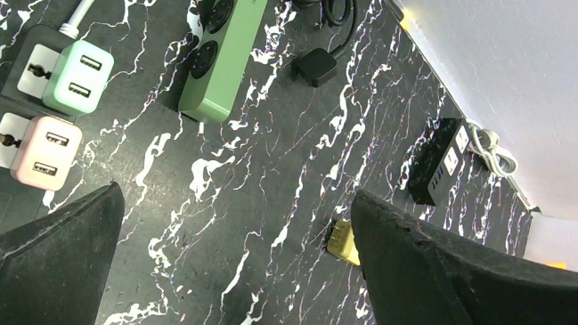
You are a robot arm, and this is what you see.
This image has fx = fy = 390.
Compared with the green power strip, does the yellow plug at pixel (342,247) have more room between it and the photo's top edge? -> Yes
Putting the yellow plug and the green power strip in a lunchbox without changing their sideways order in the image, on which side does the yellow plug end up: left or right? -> Right
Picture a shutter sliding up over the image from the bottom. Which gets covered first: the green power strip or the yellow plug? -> The yellow plug
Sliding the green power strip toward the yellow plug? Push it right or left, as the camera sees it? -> Right
